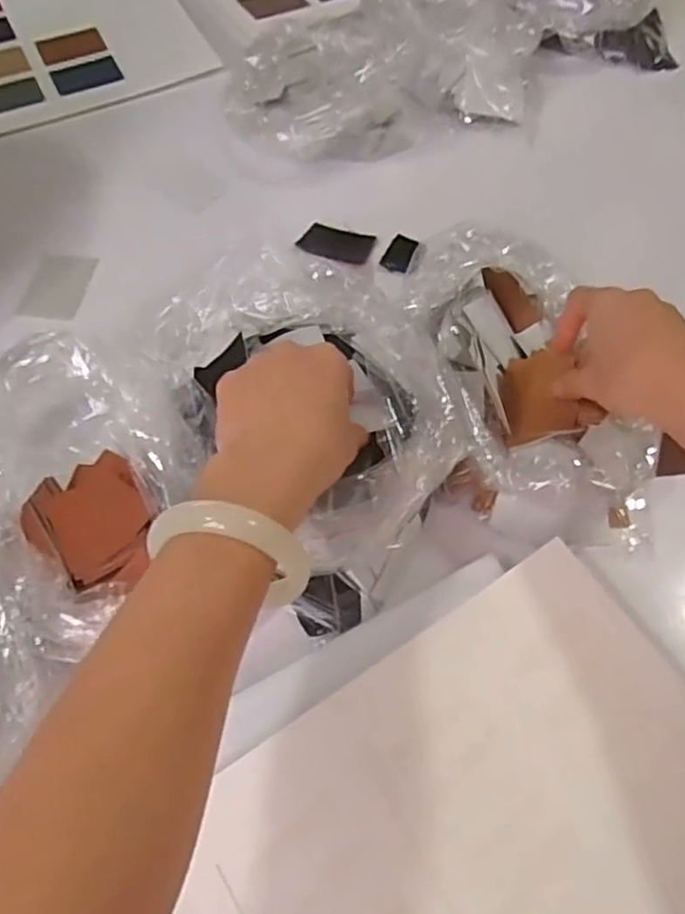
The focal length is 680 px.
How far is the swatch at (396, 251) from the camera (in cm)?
60.1
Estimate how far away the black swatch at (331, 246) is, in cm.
60.1
